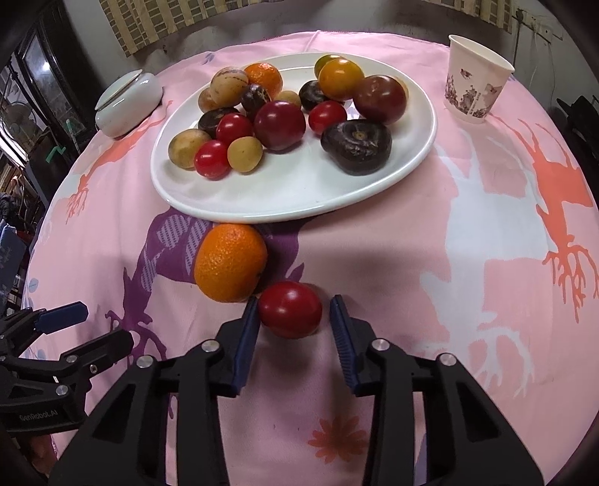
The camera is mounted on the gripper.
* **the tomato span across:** 3.3 centimetres
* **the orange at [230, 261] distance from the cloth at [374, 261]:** 8.1 centimetres
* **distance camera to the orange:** 10.6 centimetres
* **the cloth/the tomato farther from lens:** The cloth
